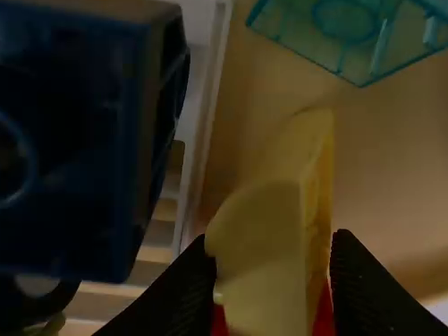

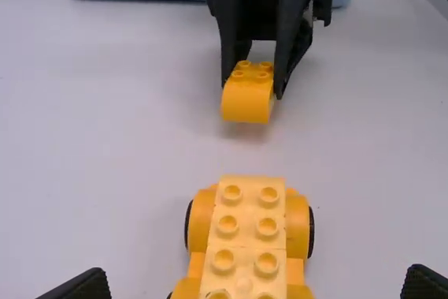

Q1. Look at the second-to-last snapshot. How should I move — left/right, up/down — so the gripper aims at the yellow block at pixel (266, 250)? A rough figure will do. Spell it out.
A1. zero centimetres to the left / two centimetres up

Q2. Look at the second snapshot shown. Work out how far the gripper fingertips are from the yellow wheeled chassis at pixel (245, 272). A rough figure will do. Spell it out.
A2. two centimetres

